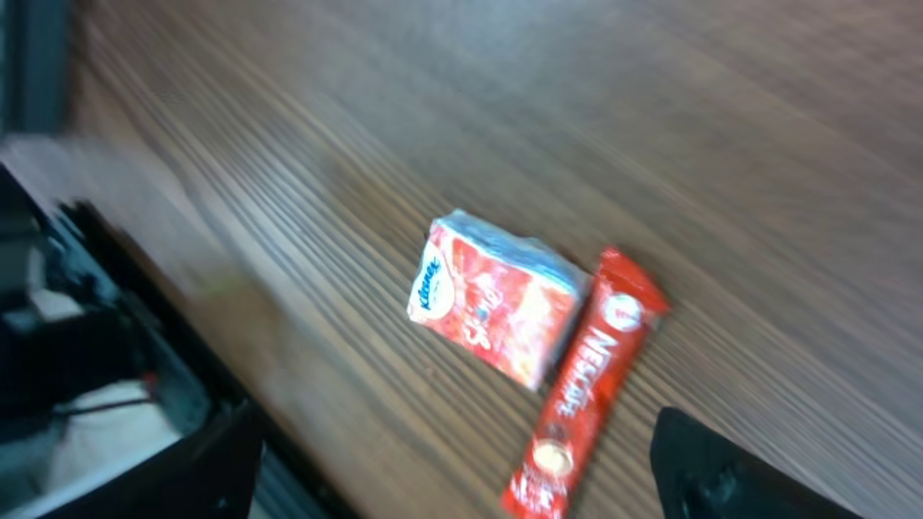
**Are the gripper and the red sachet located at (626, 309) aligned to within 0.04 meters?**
No.

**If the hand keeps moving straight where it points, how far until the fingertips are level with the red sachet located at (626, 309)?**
Around 0.092 meters to go.

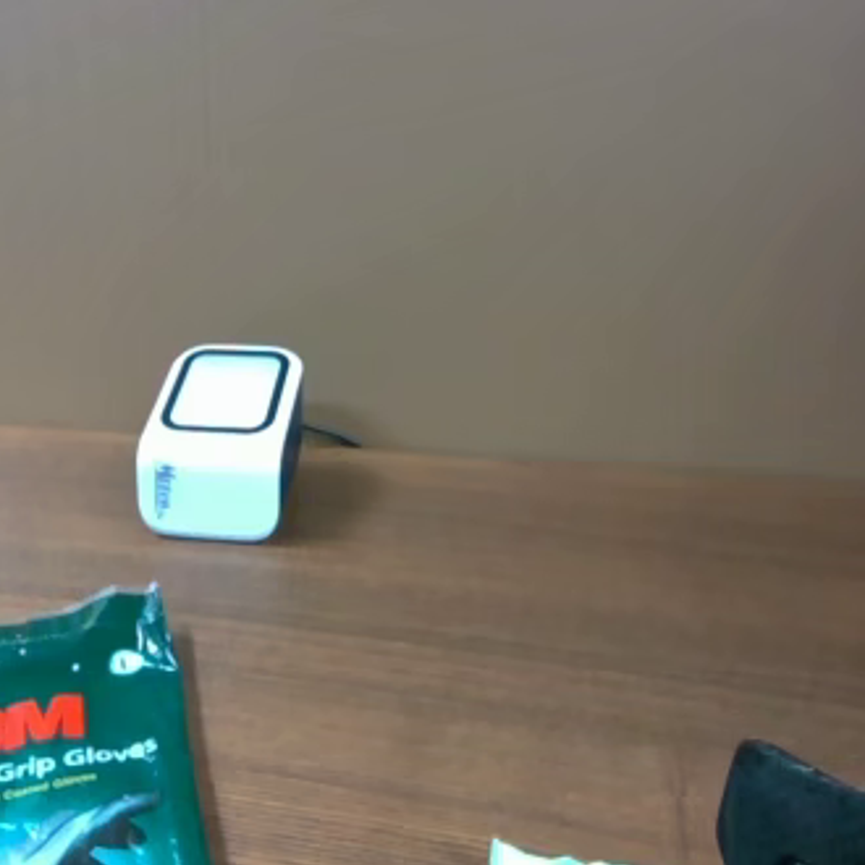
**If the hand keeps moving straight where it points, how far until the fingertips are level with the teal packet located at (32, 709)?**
Around 0.212 meters to go.

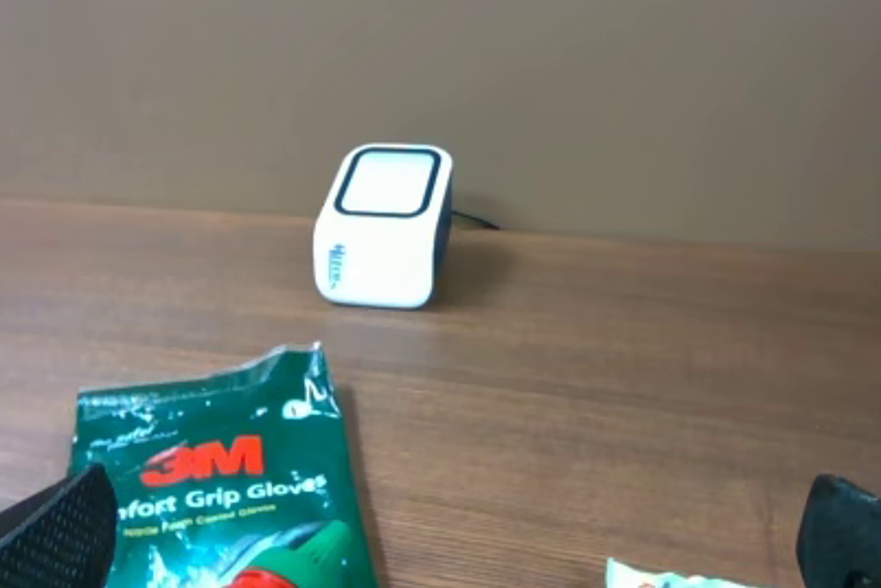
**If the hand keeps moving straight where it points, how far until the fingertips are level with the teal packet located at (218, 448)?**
Around 0.212 meters to go.

